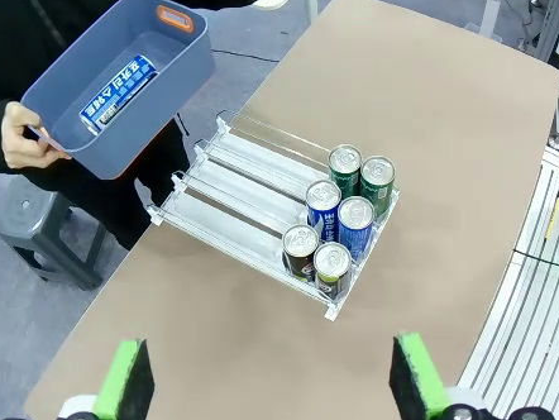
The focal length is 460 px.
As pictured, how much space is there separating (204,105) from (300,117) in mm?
1358

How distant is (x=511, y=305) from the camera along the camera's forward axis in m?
0.806

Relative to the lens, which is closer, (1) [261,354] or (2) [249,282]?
(1) [261,354]

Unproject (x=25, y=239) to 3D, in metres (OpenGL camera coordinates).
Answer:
(-0.886, -0.107, -1.420)

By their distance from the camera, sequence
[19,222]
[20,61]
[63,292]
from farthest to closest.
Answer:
1. [63,292]
2. [19,222]
3. [20,61]

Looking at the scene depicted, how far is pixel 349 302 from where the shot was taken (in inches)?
28.12

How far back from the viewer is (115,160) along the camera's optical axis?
24.93 inches

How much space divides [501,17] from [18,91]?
8.274 ft

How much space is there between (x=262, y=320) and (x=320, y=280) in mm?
137

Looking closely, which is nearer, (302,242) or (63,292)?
(302,242)

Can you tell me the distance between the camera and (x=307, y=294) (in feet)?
2.386

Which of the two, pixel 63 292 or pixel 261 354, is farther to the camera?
pixel 63 292

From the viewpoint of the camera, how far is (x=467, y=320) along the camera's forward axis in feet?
2.221

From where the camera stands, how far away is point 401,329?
26.94 inches

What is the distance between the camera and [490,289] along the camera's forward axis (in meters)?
0.694

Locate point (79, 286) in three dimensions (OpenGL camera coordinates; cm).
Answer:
(-81.5, -31.4, -171.4)

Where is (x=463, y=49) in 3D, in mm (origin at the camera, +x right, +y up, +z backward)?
(425, 366, -945)

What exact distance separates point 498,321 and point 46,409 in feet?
2.794

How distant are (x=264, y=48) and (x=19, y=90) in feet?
5.790

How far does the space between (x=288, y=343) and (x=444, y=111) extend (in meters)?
0.545

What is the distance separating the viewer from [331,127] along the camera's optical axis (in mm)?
877

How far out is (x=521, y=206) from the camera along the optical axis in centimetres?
75.4

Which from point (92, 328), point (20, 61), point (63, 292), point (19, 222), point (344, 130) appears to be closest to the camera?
point (20, 61)
